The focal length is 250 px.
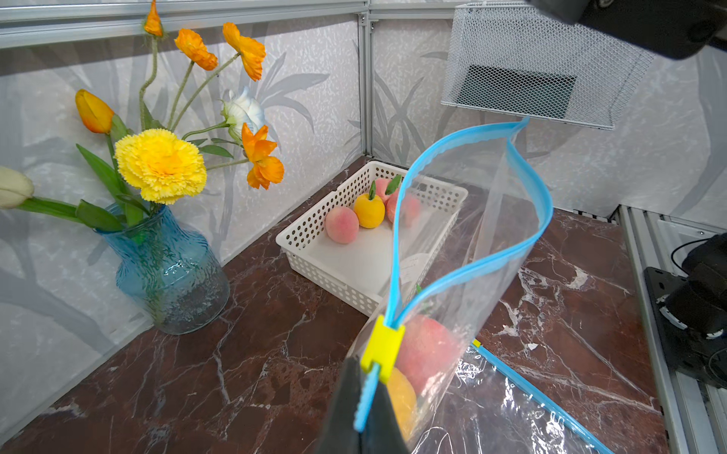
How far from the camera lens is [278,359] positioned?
38.9cm

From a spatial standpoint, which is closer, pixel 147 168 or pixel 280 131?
pixel 147 168

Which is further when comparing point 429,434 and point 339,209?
point 339,209

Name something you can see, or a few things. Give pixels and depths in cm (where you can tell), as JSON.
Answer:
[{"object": "yellow slider", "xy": [383, 350]}, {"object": "white basket", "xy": [354, 252], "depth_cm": 54.5}]

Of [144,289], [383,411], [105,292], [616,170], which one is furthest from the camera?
[616,170]

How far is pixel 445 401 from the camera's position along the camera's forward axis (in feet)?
1.124

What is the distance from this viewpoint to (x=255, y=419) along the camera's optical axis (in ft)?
1.096

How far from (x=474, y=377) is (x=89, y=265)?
583 mm

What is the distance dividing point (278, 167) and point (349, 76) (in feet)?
1.840

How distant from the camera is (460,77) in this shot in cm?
61.7

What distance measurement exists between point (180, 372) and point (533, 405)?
0.500m

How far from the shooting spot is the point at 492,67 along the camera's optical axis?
59.4 cm

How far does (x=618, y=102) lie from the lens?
0.505 metres

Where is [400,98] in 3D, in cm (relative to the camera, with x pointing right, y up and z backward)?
(11.9, 37.1, -79.2)

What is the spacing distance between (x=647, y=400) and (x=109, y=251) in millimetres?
790

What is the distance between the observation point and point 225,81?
470 millimetres

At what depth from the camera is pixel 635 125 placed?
1.812 feet

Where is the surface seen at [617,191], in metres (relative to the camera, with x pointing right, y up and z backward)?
(0.632, 0.079, -0.629)
